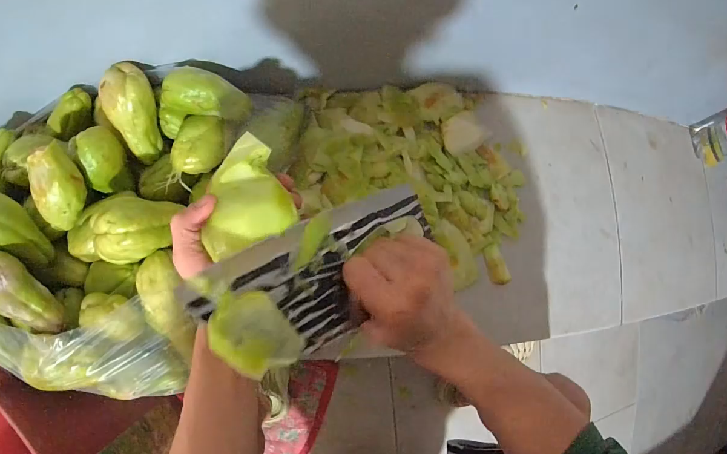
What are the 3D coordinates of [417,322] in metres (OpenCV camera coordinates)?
(0.039, 0.066, 0.254)

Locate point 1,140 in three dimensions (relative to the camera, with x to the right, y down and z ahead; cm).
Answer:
(-47.4, -13.9, 31.1)

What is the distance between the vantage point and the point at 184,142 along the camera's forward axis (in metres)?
0.387

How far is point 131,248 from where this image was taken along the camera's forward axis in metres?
0.330

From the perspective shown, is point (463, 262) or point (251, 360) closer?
point (251, 360)

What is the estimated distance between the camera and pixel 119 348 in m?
0.310

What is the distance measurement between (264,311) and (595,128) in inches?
25.96

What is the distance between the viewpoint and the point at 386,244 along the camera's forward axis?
11.32 inches

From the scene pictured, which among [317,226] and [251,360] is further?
[317,226]

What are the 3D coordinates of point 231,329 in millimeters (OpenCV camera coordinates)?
(-76, 60, 201)

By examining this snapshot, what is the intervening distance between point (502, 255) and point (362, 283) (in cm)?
34.2

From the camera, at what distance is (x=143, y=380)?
0.353 metres

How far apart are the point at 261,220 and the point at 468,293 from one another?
0.373 metres

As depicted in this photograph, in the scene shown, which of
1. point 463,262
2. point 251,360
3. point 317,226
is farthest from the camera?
point 463,262

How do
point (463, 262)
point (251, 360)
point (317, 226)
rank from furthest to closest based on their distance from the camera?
point (463, 262) → point (317, 226) → point (251, 360)

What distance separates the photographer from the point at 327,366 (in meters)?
0.789

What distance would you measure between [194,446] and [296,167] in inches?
14.38

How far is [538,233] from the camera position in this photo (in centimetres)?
53.5

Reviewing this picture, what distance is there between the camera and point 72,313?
34.1 cm

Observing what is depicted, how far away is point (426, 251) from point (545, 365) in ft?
2.529

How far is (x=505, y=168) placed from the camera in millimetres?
533

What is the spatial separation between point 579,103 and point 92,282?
825 millimetres
